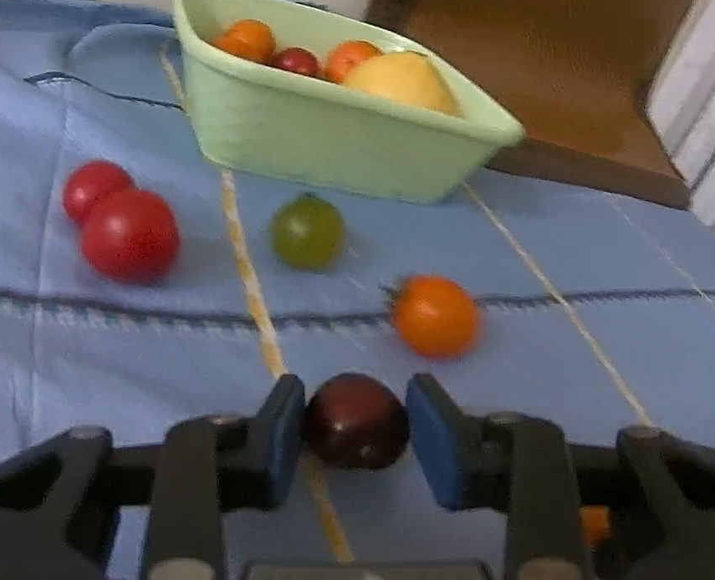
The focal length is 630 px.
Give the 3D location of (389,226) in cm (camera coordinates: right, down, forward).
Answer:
(1.4, -2.8, 27.6)

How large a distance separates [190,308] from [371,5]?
1.066ft

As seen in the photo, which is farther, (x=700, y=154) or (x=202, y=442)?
(x=700, y=154)

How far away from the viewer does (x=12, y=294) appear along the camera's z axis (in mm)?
162

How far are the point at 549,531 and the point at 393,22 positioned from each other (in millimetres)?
432

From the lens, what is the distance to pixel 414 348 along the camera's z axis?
213mm

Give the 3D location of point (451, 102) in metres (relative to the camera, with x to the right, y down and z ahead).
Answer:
(0.046, -0.092, 0.295)

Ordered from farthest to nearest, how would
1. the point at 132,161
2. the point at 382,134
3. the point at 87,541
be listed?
the point at 382,134
the point at 132,161
the point at 87,541

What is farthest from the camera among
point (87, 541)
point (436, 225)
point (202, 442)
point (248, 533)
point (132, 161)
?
point (436, 225)

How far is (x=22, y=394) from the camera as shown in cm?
14.0

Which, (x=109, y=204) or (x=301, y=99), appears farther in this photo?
(x=301, y=99)

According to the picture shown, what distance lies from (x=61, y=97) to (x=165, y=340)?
15.1 cm

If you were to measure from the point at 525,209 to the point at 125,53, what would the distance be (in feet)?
0.831

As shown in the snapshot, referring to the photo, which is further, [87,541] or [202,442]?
[202,442]

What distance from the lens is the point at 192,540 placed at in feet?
0.220

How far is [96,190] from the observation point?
0.187m

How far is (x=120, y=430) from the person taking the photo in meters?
0.146

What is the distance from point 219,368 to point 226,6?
26.3cm

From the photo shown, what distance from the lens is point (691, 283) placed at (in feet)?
1.224

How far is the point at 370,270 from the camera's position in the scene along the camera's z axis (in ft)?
0.800

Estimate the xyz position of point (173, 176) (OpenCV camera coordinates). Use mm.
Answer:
(-74, -45, 240)

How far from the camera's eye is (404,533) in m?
0.157
